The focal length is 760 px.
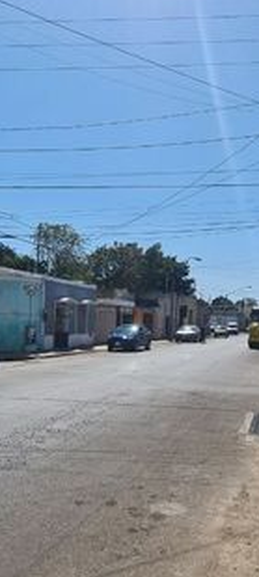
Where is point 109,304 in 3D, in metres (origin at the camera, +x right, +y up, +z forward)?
(-1.39, -1.14, 52.70)

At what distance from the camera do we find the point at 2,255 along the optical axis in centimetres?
7207

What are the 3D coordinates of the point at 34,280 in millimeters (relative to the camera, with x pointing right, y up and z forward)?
(-4365, 353, 35553)

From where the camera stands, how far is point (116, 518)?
6689 mm

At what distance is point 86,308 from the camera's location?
45496mm

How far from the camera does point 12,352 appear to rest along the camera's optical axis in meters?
35.0

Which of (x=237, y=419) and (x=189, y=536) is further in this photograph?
(x=237, y=419)

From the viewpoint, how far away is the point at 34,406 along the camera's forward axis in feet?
47.8

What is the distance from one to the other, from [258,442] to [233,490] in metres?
3.52

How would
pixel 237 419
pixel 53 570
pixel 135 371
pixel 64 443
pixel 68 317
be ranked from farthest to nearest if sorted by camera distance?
pixel 68 317 → pixel 135 371 → pixel 237 419 → pixel 64 443 → pixel 53 570

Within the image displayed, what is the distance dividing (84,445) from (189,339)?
5472 centimetres

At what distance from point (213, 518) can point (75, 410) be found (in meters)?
7.39

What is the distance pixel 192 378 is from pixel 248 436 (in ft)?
35.0

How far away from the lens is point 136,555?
18.7 feet

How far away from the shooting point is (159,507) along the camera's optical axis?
7.18 metres

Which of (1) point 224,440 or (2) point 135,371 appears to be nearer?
(1) point 224,440

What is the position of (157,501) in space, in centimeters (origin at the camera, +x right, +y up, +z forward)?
(27, -210, 739)

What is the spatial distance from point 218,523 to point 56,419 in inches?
250

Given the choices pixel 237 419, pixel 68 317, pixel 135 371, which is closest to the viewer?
pixel 237 419

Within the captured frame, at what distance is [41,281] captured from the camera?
119ft

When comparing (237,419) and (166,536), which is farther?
(237,419)

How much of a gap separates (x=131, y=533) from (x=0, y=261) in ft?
216

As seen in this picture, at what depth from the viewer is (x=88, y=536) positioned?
611 centimetres
